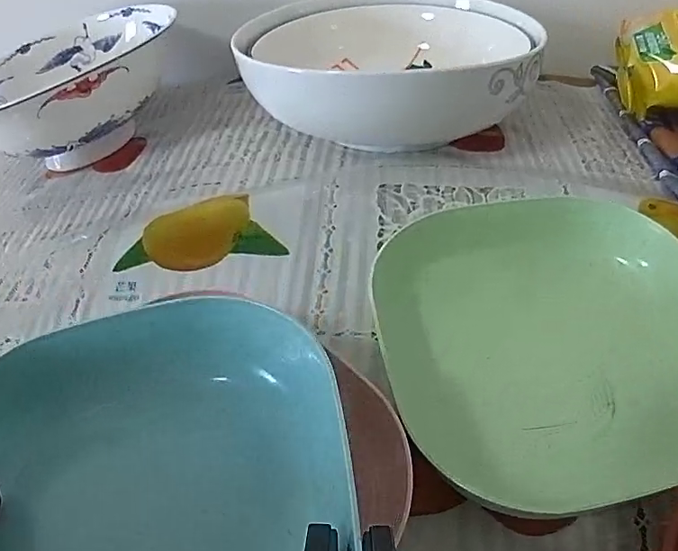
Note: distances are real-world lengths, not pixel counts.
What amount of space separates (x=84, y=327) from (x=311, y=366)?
3.32 inches

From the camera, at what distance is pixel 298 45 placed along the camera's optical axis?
0.385 meters

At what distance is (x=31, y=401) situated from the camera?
0.172m

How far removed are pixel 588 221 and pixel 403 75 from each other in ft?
0.362

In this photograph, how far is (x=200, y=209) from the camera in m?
0.295

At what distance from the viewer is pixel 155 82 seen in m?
0.367

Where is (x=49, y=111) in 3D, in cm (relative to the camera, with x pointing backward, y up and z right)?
(-30.5, 11.2, -17.7)

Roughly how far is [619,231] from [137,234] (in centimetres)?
24.1

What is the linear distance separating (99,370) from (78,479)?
0.038m

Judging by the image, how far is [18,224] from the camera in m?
0.328

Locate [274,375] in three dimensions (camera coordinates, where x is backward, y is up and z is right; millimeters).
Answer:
(-166, -30, -20)

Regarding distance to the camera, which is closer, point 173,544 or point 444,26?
point 173,544

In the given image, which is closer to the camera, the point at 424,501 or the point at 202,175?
the point at 424,501

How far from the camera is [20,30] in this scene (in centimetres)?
43.0

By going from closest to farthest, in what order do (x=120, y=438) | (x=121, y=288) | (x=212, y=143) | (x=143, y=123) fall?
(x=120, y=438) < (x=121, y=288) < (x=212, y=143) < (x=143, y=123)

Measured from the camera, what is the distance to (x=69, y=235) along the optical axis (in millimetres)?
308

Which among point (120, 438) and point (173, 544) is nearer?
point (173, 544)

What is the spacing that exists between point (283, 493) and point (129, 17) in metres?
0.417

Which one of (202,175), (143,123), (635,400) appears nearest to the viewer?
(635,400)

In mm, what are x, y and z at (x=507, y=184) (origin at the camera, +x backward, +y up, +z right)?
(-294, 53, 91)

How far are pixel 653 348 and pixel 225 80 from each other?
0.389 metres

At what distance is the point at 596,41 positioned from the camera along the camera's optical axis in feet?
1.402

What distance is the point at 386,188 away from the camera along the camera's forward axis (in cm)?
29.8
